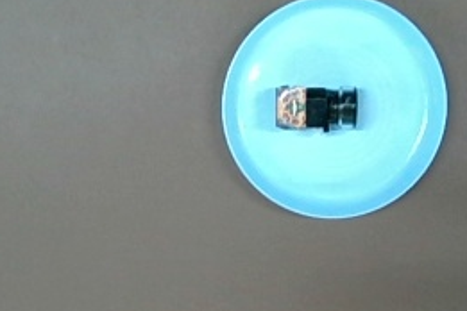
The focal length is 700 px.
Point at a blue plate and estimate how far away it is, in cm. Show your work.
Location: (333, 42)
Opposite edges: (222, 105), (446, 105)
Span in the image = 446 - 222 = 224 px
True span: about 18.7 cm
Depth = focal length * true span / span in the image = 700 * 18.7 / 224 = 58.4 cm
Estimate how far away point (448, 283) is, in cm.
61.0
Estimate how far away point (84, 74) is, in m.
0.606
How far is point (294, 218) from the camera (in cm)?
61.1
